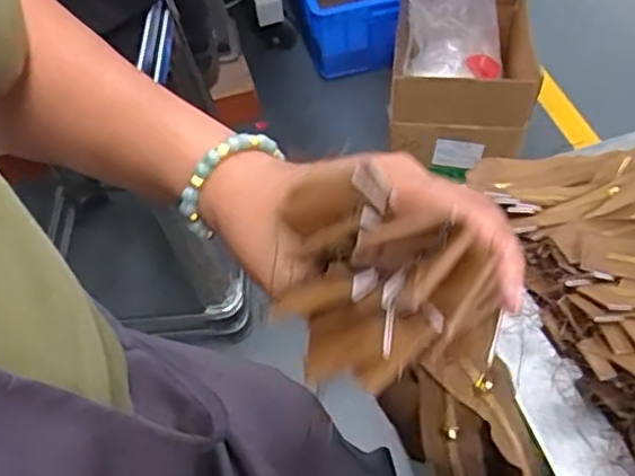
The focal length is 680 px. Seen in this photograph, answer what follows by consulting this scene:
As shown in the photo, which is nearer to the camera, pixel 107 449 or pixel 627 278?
pixel 107 449

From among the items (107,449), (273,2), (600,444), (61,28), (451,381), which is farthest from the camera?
(273,2)

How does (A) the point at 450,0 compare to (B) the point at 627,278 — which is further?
(A) the point at 450,0

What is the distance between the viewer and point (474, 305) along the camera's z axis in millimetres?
233

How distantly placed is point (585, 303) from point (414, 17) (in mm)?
902

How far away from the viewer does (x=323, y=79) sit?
5.441 feet

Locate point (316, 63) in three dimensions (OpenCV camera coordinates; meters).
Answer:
(-0.002, -0.419, 1.641)

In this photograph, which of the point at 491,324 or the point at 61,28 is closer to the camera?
the point at 491,324

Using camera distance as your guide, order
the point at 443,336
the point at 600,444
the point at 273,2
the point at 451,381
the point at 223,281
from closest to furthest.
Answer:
the point at 443,336, the point at 451,381, the point at 600,444, the point at 223,281, the point at 273,2

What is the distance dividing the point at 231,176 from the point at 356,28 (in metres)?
1.267

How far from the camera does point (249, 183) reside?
306mm

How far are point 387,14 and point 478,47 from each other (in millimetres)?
212

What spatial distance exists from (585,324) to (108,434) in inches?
15.92

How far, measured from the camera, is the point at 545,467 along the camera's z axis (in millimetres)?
512

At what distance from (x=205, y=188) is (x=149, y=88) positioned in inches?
2.88

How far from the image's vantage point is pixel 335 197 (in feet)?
0.794

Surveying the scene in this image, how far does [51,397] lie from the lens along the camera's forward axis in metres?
0.182

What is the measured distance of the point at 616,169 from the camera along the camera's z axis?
0.631 m

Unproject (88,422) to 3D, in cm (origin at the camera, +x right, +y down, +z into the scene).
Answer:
(-6.4, 5.2, 19.3)

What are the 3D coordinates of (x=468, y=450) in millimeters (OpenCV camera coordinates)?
(86, 120, 384)

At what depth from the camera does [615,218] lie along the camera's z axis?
22.77 inches

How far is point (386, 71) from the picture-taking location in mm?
1537
